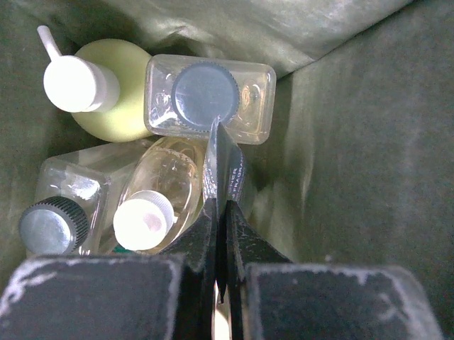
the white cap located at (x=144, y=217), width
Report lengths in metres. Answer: 0.036 metres
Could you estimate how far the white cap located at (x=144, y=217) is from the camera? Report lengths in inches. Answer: 6.0 inches
